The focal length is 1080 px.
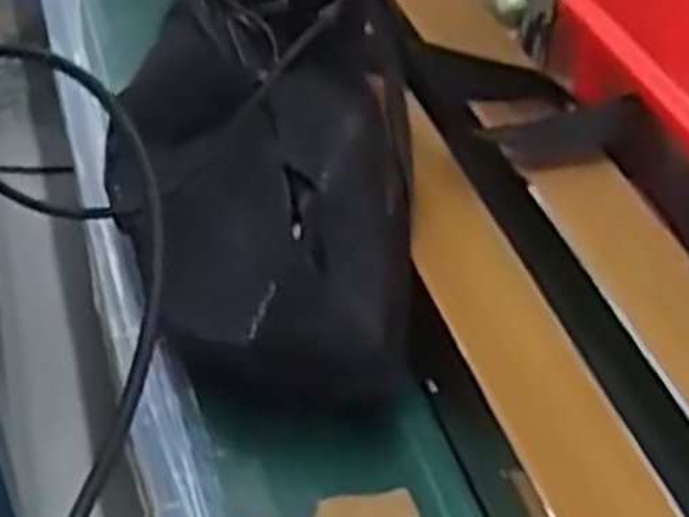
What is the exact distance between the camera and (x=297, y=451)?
0.511 m

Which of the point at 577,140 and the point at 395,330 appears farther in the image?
the point at 577,140

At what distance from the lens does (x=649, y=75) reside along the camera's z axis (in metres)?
0.593

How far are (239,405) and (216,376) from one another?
1.7 centimetres

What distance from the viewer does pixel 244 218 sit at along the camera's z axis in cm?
50.4

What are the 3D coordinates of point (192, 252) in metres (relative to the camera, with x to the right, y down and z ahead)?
(-0.072, -0.003, 0.505)

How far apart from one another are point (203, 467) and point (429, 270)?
139mm

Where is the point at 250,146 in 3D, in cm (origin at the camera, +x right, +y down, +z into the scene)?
(-4.4, -5.2, 50.0)

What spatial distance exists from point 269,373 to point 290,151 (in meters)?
0.104

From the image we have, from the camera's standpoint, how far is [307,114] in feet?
1.679

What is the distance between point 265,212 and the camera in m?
0.505

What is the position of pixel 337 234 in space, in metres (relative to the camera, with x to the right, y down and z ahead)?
(-0.004, -0.011, 0.502)

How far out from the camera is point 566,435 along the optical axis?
0.470m

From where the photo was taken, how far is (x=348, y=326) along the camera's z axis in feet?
1.665

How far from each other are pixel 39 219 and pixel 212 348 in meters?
0.802

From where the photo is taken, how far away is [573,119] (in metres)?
0.579

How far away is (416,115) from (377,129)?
0.028m

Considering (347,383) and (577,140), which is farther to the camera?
(577,140)

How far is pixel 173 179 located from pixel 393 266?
11.1 cm

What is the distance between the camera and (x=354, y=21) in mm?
549
